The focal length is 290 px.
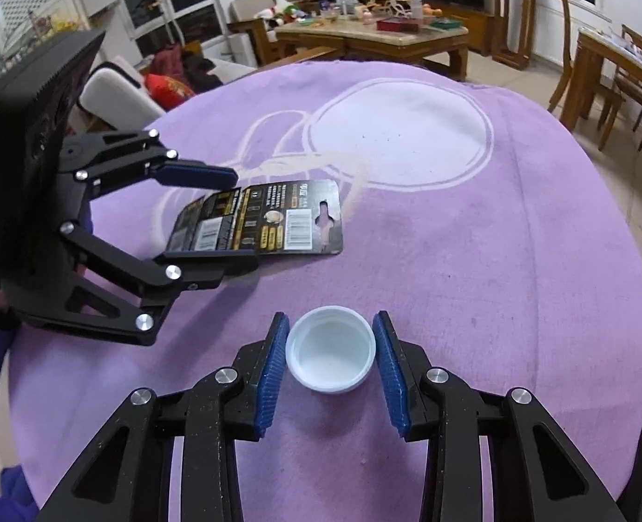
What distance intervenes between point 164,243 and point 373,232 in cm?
14.0

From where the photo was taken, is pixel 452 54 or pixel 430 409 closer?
pixel 430 409

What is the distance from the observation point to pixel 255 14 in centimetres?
231.1

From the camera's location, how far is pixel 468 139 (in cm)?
17.4

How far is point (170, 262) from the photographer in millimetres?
122

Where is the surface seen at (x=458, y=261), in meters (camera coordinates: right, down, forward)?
(0.065, 0.001, 0.126)

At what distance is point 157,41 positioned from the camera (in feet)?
6.911

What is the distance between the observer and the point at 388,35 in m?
1.210

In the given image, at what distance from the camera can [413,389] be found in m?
0.073

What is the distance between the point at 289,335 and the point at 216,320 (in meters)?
0.049

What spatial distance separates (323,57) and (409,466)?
3.539ft

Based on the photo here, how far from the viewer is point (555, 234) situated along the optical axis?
0.119 m

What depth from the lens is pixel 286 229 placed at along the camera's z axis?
0.512 ft

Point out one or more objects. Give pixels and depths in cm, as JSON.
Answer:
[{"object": "bench", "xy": [488, 268], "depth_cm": 12.0}, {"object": "white cap", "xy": [330, 349], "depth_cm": 10.8}]

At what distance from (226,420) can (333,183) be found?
14.5 cm

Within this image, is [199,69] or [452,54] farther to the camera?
[452,54]

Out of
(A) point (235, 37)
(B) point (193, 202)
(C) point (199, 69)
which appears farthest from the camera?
(A) point (235, 37)

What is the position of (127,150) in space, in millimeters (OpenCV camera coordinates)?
(-124, -69, 143)
